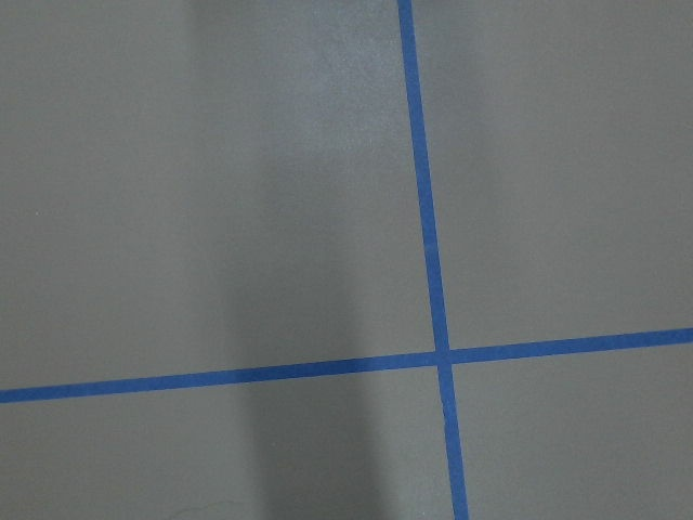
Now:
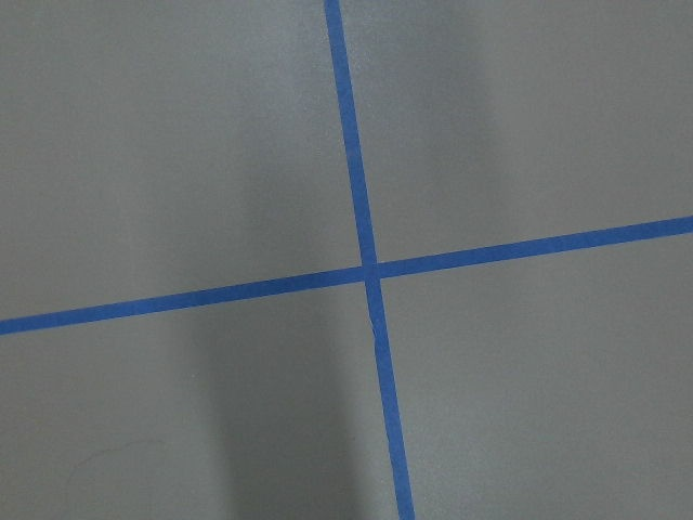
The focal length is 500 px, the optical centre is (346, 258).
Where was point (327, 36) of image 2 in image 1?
[411, 140]
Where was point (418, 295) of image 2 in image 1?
[487, 381]
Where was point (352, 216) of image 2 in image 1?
[428, 304]
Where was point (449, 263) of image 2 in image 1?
[518, 354]
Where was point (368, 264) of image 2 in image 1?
[441, 350]
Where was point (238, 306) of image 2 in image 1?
[318, 381]
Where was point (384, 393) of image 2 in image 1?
[452, 472]
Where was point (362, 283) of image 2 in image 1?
[434, 367]
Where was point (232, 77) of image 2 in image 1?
[322, 172]
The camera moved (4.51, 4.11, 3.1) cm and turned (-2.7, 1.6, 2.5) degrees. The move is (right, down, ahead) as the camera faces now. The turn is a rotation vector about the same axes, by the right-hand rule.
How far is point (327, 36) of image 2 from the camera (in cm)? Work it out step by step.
In image 1: (411, 140)
Lens distortion: small
With the camera's turn undone = (411, 140) rotated by (2.7, -1.6, -2.5) degrees = (392, 113)
Shift in y = 113 - 36 = 77 px
Pixels from centre = 113 - 258 = -145 px
Depth = (focal length · move down - pixels from centre · move ahead) / shift = (500 · 4.11 - (-145) · 3.1) / 77 = (2055 - (-449.5)) / 77 = 2504.5 / 77 = 32.5 cm
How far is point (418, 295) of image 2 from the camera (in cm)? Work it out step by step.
In image 1: (487, 381)
Lens distortion: small
With the camera's turn undone = (487, 381) rotated by (2.7, -1.6, -2.5) degrees = (475, 350)
Shift in x = 475 - 418 = 57 px
Pixels from centre = 475 - 346 = 129 px
Depth = (focal length · move right - pixels from centre · move ahead) / shift = (500 · 4.51 - 129 · 3.1) / 57 = (2255 - 399.9) / 57 = 1855.1 / 57 = 32.5 cm
